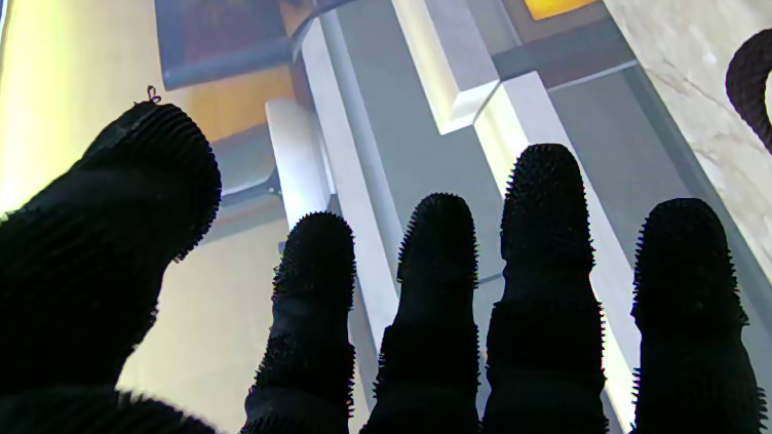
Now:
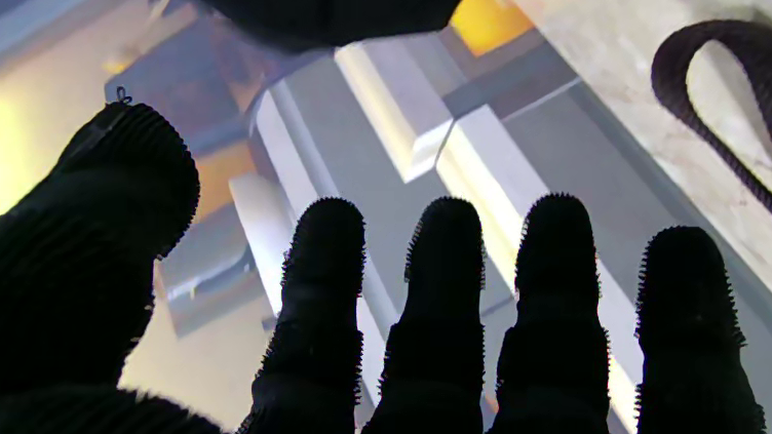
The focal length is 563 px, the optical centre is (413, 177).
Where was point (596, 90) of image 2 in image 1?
[651, 76]
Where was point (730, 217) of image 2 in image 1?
[761, 227]
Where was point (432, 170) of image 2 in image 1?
[470, 127]
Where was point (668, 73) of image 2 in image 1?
[746, 74]
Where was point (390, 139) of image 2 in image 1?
[433, 88]
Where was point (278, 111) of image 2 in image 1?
[325, 41]
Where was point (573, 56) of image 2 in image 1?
[634, 37]
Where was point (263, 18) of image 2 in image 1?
moved
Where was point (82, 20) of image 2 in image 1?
out of view
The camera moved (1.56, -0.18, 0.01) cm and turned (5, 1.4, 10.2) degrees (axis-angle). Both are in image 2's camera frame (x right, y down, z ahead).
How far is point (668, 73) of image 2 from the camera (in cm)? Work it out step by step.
Same point in image 1: (746, 74)
Lens distortion: small
Without the rotation = (746, 74) rotated by (-5, -1.4, -10.2) degrees = (704, 71)
Shift in x = 704 − 668 = 36 px
Pixels from centre = 704 − 413 = 291 px
Depth = (focal length × move right − pixels from centre × move ahead) ÷ shift = (563 × 1.56 − 291 × 0.01) ÷ 36 = (878.28 − 2.91) ÷ 36 = 875.37 ÷ 36 = 24.3 cm
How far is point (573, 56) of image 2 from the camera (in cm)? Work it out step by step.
Same point in image 1: (634, 37)
Lens distortion: small
Without the rotation = (634, 37) rotated by (-5, -1.4, -10.2) degrees = (591, 55)
Shift in x = 591 − 573 = 18 px
Pixels from centre = 591 − 413 = 178 px
Depth = (focal length × move right − pixels from centre × move ahead) ÷ shift = (563 × 1.56 − 178 × 0.01) ÷ 18 = (878.28 − 1.78) ÷ 18 = 876.5 ÷ 18 = 48.7 cm
